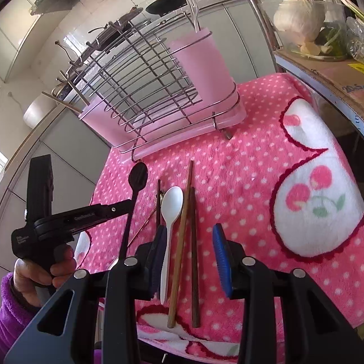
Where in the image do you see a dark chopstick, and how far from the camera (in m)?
(193, 252), 0.187 m

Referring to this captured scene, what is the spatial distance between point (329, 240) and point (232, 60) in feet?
3.219

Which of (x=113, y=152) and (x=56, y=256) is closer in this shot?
(x=56, y=256)

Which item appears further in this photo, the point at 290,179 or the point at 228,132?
the point at 228,132

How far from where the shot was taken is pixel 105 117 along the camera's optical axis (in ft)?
0.918

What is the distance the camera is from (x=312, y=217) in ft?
0.452

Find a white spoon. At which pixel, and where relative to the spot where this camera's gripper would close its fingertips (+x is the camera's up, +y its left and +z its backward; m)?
[170, 213], offset (-0.003, 0.022, -0.102)

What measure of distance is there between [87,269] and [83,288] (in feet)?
0.919

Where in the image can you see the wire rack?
[144, 84]

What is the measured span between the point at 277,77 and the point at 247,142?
0.192 m

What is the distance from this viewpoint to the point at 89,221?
0.166 metres

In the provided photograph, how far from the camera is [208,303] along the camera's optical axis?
143 mm

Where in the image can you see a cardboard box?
[357,92]

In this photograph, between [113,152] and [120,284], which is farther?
[113,152]

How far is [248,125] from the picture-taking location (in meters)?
0.257

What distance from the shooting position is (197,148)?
29.1 cm

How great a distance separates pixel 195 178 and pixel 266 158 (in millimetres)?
105

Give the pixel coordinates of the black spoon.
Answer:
[138,175]

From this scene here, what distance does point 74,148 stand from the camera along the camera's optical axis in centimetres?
95.8

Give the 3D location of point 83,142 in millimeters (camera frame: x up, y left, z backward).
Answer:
(282, 695, -1043)

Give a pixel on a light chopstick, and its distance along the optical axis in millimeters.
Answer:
(182, 244), 198 millimeters

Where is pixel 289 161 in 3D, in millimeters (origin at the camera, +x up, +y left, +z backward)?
(27, -134, -184)

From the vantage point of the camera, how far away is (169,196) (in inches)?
9.81
